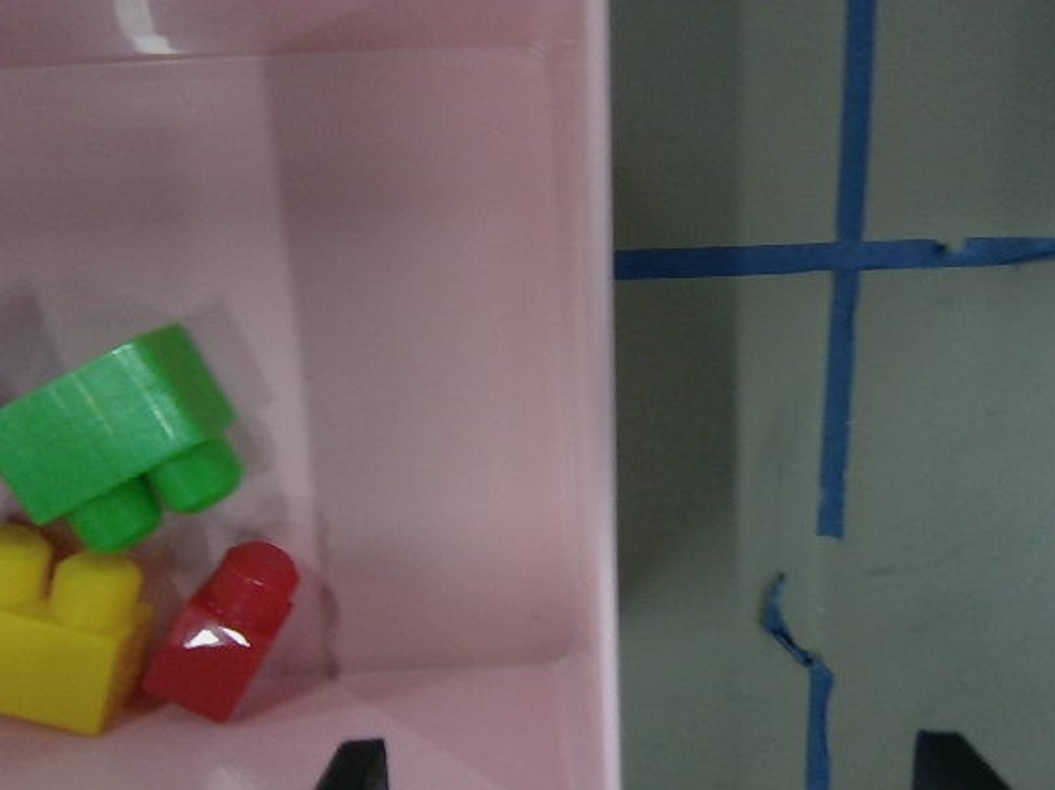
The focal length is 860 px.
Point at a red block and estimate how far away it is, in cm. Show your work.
Location: (217, 644)
Edges: (182, 705), (273, 546)
Apparent size = √((273 - 182)² + (705 - 546)²) = 183 px
Real size ≈ 6.2 cm
Depth = focal length × real size / apparent size = 860 × 6.2 / 183 = 29.1 cm
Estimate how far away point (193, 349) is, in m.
0.290
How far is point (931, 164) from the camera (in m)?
0.297
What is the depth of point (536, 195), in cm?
29.4
